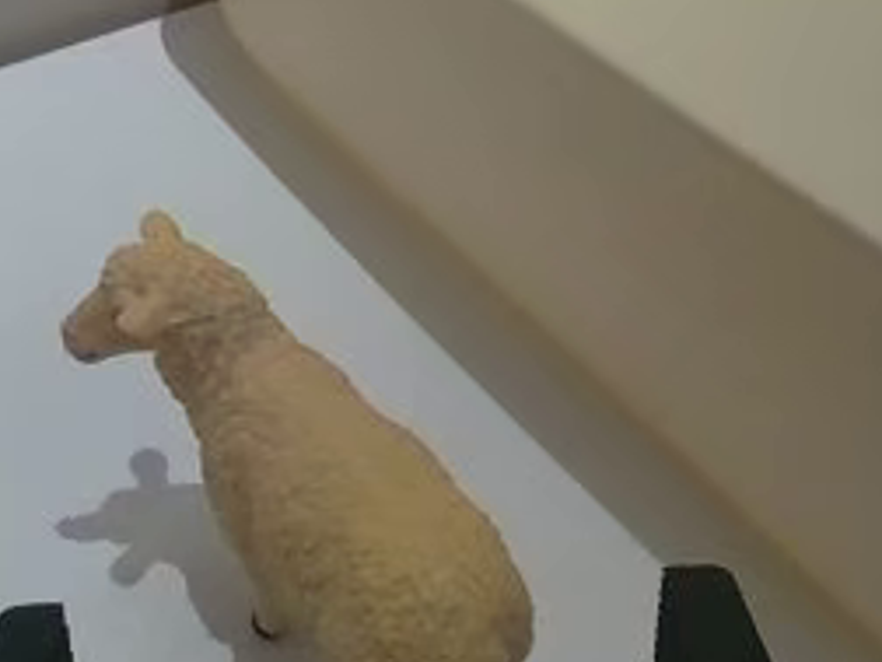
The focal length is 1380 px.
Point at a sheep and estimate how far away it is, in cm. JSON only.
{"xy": [341, 548], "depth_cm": 19.3}
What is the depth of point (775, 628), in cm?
23.9
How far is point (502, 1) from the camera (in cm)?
23.5
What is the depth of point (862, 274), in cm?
18.7
